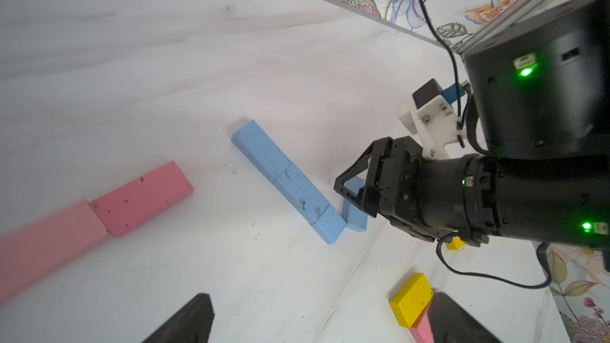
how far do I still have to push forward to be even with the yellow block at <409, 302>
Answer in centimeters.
Around 11.8 centimeters forward.
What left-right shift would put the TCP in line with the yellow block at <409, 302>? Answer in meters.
It's 0.105 meters right.
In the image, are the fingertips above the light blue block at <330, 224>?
No.
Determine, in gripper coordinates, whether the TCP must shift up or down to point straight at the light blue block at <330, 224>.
Go down.
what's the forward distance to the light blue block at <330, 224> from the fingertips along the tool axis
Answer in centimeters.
About 13.9 centimeters.
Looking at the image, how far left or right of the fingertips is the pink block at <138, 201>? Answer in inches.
Just about 5.5 inches left.
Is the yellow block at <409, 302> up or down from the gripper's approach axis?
You'd move down.
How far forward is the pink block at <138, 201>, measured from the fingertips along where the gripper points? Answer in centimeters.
8.6 centimeters or so.
